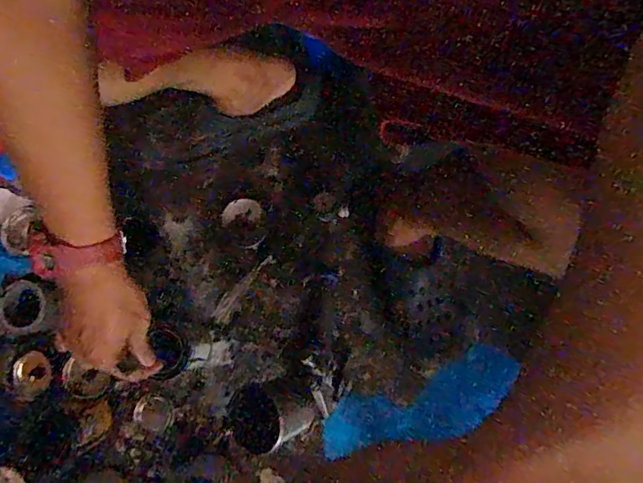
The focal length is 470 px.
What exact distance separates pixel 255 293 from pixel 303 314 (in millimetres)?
82

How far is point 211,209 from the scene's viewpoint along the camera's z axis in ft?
2.410

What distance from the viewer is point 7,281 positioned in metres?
0.645

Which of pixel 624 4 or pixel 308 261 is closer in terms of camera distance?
pixel 624 4

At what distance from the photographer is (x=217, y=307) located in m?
0.721

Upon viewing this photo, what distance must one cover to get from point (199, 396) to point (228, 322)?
0.115 m

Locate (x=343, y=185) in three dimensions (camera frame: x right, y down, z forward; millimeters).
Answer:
(31, -85, 712)

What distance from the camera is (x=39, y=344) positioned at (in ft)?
2.095

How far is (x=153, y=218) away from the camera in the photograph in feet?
2.323

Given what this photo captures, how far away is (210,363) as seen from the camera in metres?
0.701

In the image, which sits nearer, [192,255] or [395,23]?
[395,23]

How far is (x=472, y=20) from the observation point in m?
0.344

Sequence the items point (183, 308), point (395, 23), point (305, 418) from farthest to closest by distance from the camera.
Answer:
point (183, 308)
point (305, 418)
point (395, 23)

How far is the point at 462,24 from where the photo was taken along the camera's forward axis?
348 mm

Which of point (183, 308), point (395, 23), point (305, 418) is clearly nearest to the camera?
point (395, 23)

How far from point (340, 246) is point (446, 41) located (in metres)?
0.397

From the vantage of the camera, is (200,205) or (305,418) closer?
(305,418)

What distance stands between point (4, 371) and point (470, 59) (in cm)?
70.3

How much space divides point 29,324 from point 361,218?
19.99 inches

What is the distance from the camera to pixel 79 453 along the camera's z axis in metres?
0.603

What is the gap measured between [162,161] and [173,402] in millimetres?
359

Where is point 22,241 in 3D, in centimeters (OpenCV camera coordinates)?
(-45.0, 0.1, 65.7)

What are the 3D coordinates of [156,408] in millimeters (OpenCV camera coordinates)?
(-245, 246, 680)
